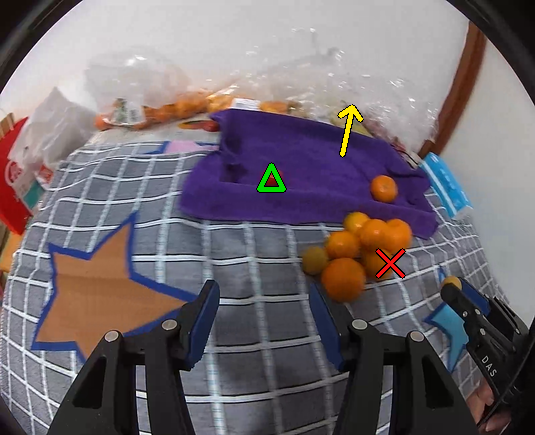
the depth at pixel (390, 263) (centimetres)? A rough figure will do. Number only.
18
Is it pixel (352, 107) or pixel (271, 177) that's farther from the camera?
pixel (352, 107)
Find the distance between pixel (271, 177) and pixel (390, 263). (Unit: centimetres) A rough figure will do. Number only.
16
